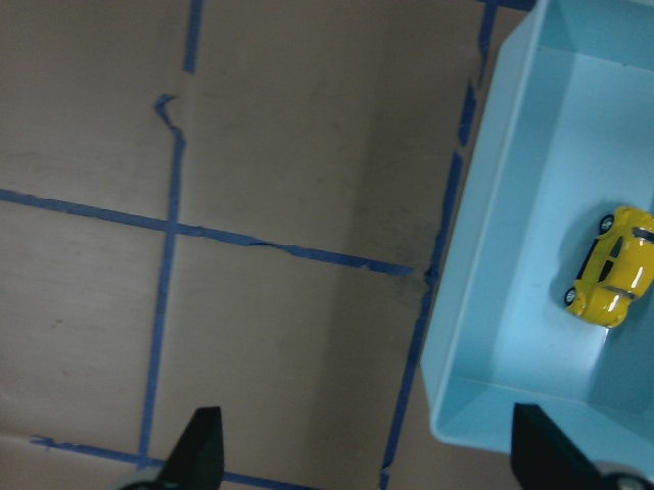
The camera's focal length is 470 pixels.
Prompt: how far apart the surface at (x=253, y=123) and the surface at (x=367, y=429)
In centimetres, please.
Response: 30.7 cm

Prompt: What is the depth value of the surface at (x=367, y=429)? In centimetres, please.
Response: 45.9 cm

Prompt: Any idea how far the surface at (x=203, y=177) is from the surface at (x=94, y=150)? In centimetres, please.
Response: 9.9 cm

Prompt: Depth reading at the surface at (x=135, y=298)? In centimetres, please.
Response: 44.1 cm

Prompt: So how far is the surface at (x=46, y=214) from the surface at (x=135, y=298)? In centimetres, please.
Response: 10.9 cm

